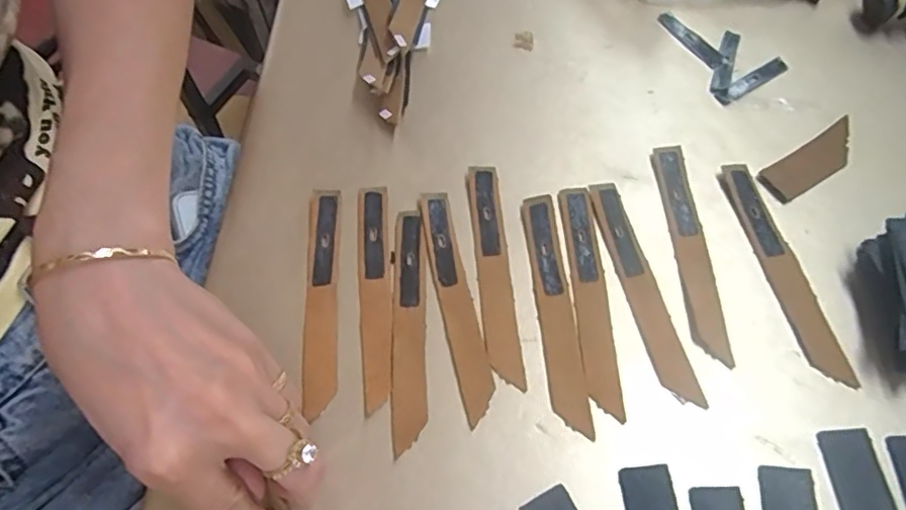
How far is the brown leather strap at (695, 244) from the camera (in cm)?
31.3
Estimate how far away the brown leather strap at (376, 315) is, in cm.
30.7
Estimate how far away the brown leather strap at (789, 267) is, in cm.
30.5
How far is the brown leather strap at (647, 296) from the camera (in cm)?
30.4
